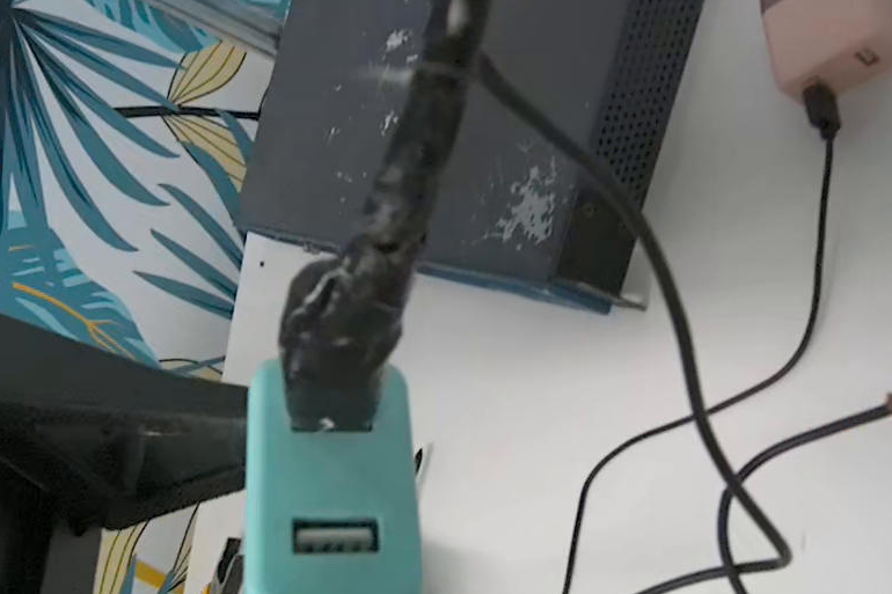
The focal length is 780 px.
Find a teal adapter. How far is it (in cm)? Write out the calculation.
Pixel: (331, 525)
Edge pixels: (246, 517), (419, 521)
Size in the image = √((419 - 246)² + (521 - 517)²) = 173 px
Real size ≈ 2.5 cm
Depth = focal length × real size / size in the image = 780 × 2.5 / 173 = 11.3 cm
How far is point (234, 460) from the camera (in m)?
0.168
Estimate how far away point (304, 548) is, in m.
0.113
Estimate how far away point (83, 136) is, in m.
0.811
